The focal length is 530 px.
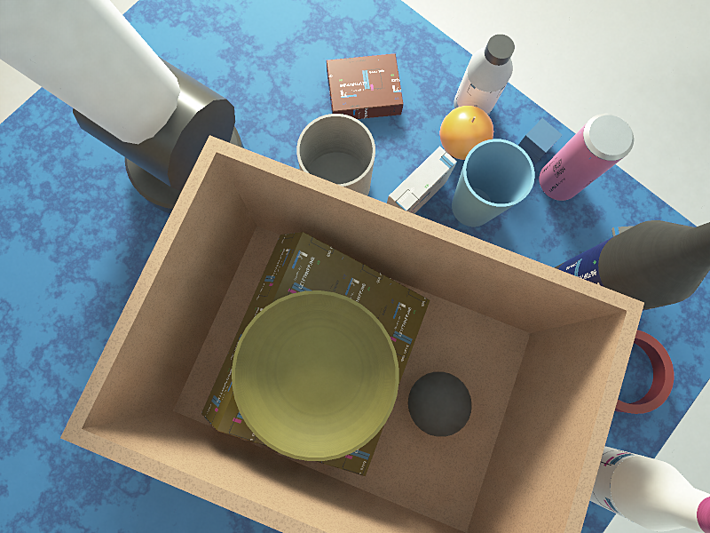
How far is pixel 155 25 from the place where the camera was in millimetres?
706

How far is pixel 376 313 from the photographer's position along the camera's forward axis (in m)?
0.549

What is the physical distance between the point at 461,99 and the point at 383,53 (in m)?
0.129

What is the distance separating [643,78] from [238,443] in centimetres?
176.5

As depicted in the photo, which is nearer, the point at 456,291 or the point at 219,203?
the point at 219,203

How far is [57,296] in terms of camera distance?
627 mm

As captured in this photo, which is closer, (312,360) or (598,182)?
(312,360)

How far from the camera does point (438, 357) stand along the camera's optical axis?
2.039 ft

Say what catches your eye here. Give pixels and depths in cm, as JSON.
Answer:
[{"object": "cup", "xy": [492, 181], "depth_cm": 63.7}, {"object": "ball", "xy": [439, 404], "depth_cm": 54.4}, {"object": "bottle", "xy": [486, 75], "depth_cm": 59.5}, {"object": "can", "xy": [587, 156], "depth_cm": 55.4}]

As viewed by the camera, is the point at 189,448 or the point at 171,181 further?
the point at 171,181

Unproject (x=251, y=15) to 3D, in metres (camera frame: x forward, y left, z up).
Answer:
(0.713, 0.140, 0.340)

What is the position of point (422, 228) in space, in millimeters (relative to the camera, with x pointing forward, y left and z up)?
(428, -55, 31)

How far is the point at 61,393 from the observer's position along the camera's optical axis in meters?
0.604

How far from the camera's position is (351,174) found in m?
0.665

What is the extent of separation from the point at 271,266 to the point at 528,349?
1.032ft

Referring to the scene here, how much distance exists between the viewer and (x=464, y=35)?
173.0 centimetres

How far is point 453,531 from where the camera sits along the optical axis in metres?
0.562

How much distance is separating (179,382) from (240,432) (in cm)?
14.2
